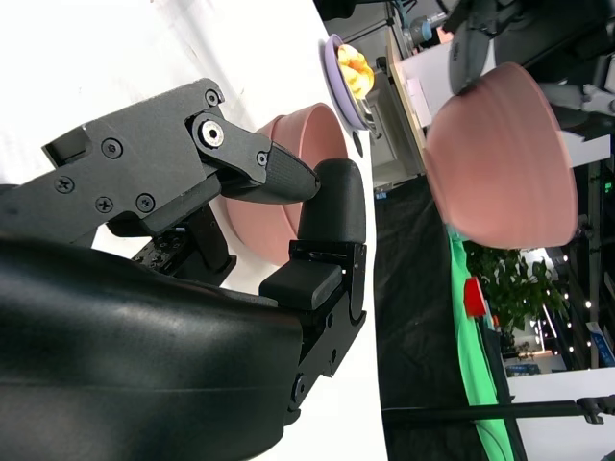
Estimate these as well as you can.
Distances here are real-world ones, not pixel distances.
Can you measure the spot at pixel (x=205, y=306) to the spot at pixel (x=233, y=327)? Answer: The estimated distance from the spot at pixel (x=233, y=327) to the spot at pixel (x=205, y=306) is 0.7 cm.
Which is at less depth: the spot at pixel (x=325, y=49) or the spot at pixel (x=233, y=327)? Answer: Of the spot at pixel (x=325, y=49) and the spot at pixel (x=233, y=327), the shallower in depth is the spot at pixel (x=233, y=327).
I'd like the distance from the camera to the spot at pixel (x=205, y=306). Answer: The depth of the spot at pixel (x=205, y=306) is 6.5 cm.
